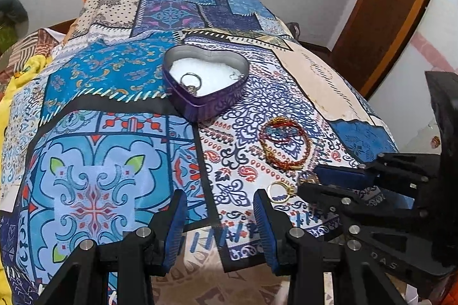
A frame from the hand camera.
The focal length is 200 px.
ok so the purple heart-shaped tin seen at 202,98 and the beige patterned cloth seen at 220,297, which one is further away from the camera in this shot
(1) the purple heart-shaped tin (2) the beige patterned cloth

1

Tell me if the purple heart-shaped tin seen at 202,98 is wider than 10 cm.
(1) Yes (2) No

2

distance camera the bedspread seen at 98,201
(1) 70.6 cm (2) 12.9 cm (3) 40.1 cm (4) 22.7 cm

2

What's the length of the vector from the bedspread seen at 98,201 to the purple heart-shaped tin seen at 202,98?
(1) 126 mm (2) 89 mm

1

